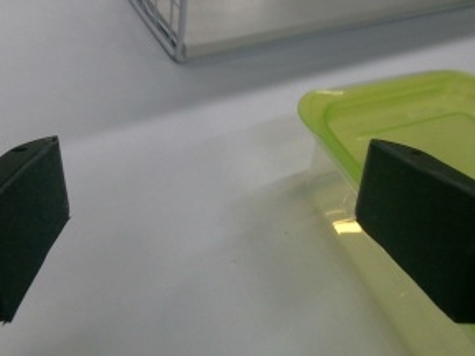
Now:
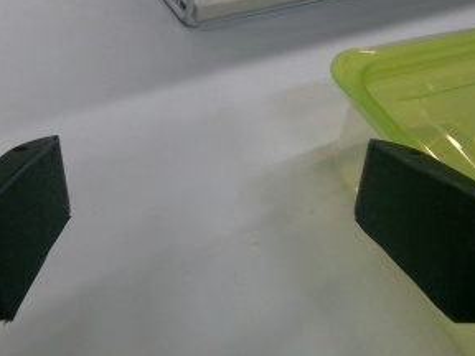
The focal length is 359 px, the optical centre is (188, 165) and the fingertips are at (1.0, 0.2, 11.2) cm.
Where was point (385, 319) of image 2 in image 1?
[354, 336]
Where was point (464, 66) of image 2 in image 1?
[417, 105]
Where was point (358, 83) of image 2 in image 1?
[321, 120]
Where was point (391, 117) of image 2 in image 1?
[348, 151]
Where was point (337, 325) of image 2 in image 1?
[310, 339]
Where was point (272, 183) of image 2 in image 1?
[250, 207]
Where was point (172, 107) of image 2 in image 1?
[160, 137]
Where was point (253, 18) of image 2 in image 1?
[238, 55]
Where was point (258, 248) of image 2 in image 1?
[236, 265]
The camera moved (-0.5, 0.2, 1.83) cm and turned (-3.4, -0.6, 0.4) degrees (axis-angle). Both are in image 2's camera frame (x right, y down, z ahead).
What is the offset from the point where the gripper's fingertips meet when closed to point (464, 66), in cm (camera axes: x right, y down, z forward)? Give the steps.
Match in image 1: (417, 105)
Lens distortion: small
With the camera's turn undone = (417, 105) rotated by (3.4, 0.6, -0.4) degrees = (425, 81)
Shift in x = 425 - 464 = -39 px
Pixels from centre = 425 - 188 = 237 px
Depth = (focal length * move right - pixels from centre * move ahead) / shift = (359 * (-0.5) - 237 * 1.83) / (-39) = (-179.5 - 433.71) / (-39) = -613.21 / (-39) = 15.7 cm
Right of the camera = (x - centre x) * depth / focal length = (464 - 188) * 15.7 / 359 = 12.1 cm
Down from the camera = (y - centre y) * depth / focal length = (66 - 165) * 15.7 / 359 = -4.3 cm
Offset = (right, down, depth) - fingertips = (12.1, -4.3, 15.7) - (1.0, 0.2, 11.2) = (11.1, -4.5, 4.5) cm
Is that point where the fingertips would close? no
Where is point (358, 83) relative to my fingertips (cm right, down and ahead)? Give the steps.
Match in image 1: (321, 120)
Lens distortion: small
With the camera's turn undone = (321, 120) rotated by (3.4, 0.6, -0.4) degrees = (326, 97)
Shift in x = 326 - 358 = -32 px
Pixels from centre = 326 - 188 = 138 px
Depth = (focal length * move right - pixels from centre * move ahead) / shift = (359 * (-0.5) - 138 * 1.83) / (-32) = (-179.5 - 252.54) / (-32) = -432.04 / (-32) = 13.5 cm
Right of the camera = (x - centre x) * depth / focal length = (358 - 188) * 13.5 / 359 = 6.4 cm
Down from the camera = (y - centre y) * depth / focal length = (83 - 165) * 13.5 / 359 = -3.1 cm
Offset = (right, down, depth) - fingertips = (6.4, -3.1, 13.5) - (1.0, 0.2, 11.2) = (5.4, -3.3, 2.3) cm
Is that point where the fingertips would close? no
